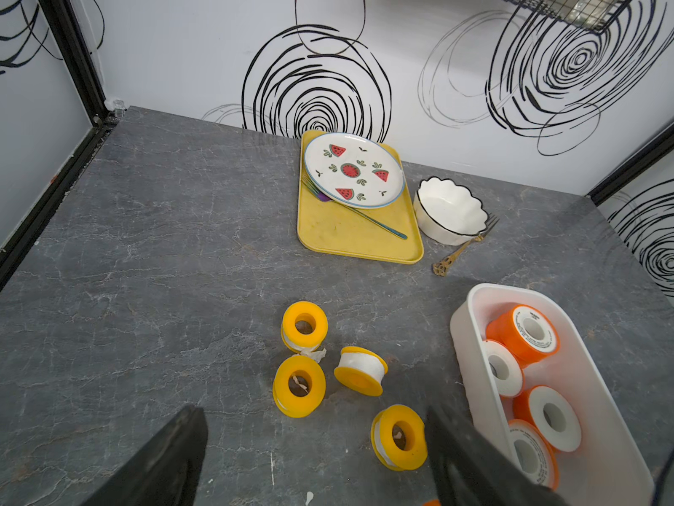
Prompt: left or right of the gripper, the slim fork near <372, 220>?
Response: Right, I think.

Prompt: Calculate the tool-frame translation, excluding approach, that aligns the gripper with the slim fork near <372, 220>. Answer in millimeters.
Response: Move the gripper 105 millimeters right and 90 millimeters down.

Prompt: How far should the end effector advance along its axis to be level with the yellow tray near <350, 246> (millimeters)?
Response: I'd say 363 millimeters.

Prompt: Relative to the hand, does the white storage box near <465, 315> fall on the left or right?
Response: Right for the white storage box near <465, 315>.

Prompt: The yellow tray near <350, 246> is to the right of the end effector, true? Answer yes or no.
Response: yes

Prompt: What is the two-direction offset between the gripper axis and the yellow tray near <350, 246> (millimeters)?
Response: It's 60 millimeters right and 111 millimeters down.

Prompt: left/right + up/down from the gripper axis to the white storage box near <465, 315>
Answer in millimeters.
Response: Move 201 millimeters right and 148 millimeters down.

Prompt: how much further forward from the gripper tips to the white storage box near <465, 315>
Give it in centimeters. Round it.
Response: It's 24 centimeters.

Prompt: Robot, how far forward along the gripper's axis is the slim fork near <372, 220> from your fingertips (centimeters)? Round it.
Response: Close to 42 centimeters.

